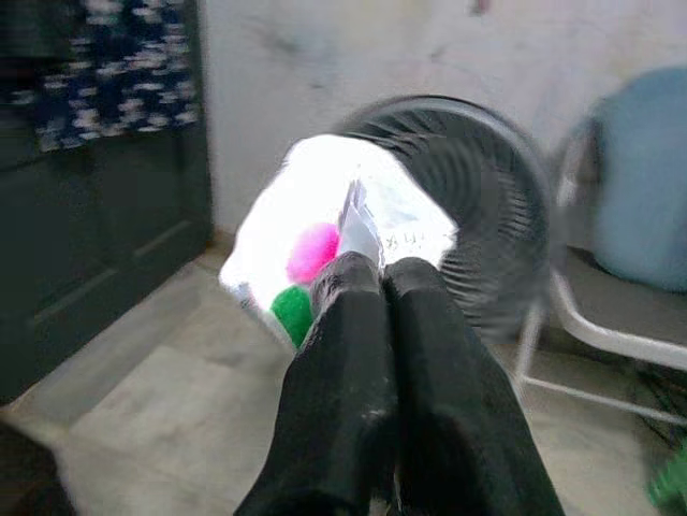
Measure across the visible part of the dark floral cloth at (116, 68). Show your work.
Physical size ≈ 29.8 cm
Edge pixels: (38, 78), (185, 60)
Size in pixels = √((185 − 38)² + (78 − 60)²) = 148 px
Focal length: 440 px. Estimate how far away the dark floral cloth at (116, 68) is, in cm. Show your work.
Depth = focal length × physical size ÷ size in pixels = 440 × 29.8 ÷ 148 = 88.6 cm
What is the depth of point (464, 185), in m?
0.40
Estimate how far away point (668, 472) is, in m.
0.86
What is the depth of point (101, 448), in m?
0.88
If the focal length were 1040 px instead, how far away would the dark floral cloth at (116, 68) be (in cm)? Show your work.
Depth = focal length × physical size ÷ size in pixels = 1040 × 29.8 ÷ 148 = 209.4 cm
